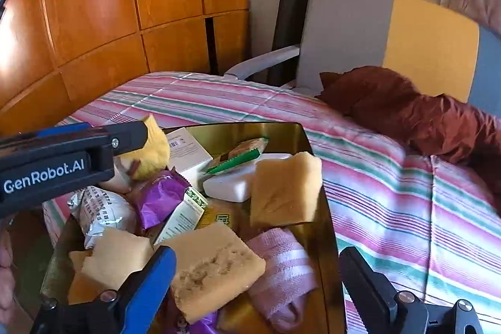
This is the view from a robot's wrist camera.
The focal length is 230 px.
[request] After rotating the image a quarter turn to the left, would the purple packet near (163, 193) sit above or below the yellow sponge block near (286, 187)? Return JSON.
[reply] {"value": "below"}
[request] If the camera turned toward the red cloth near (444, 127) and badly overshot, from which edge of the view would the red cloth near (444, 127) leave, right or left? Return JSON.
[reply] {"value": "left"}
[request] If the hand sits mid-frame, which side of it, left or right, has less room to spare because of the purple packet near (163, 193)? Return JSON.
[reply] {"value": "left"}
[request] If the red cloth near (444, 127) were slid sideways to the nearer side edge of the photo, which edge would it reach, left or right? Return JSON.
[reply] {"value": "right"}
